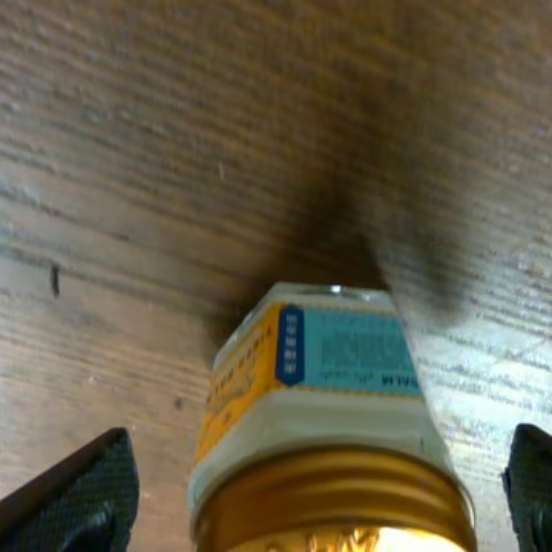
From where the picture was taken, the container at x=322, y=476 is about two inches away.
